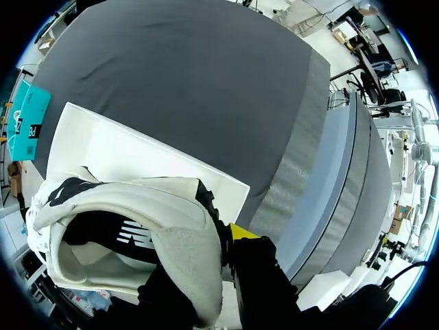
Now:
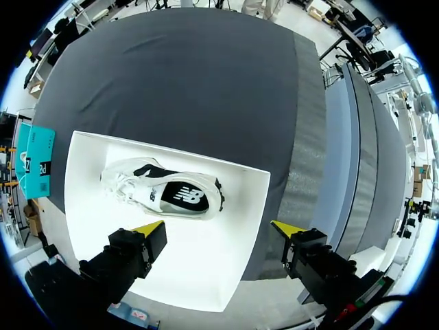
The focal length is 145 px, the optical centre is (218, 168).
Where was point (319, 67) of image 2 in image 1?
[327, 88]
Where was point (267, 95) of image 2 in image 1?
[267, 105]
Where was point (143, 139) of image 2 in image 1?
[134, 123]
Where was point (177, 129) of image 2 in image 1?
[169, 120]
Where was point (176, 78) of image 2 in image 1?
[181, 67]
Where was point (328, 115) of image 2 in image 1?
[322, 138]
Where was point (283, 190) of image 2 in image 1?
[261, 201]
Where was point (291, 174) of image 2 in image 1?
[272, 188]
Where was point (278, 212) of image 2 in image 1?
[251, 221]
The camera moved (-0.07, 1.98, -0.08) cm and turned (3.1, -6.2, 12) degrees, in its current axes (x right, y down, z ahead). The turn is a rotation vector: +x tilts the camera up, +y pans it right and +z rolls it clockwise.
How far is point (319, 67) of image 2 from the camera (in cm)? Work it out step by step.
Match in image 1: (327, 88)
Lens distortion: too large to triangulate
Depth ≈ 36.0 cm
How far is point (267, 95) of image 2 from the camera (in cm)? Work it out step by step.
Match in image 1: (267, 105)
Lens distortion: too large to triangulate
Depth ≈ 34.1 cm
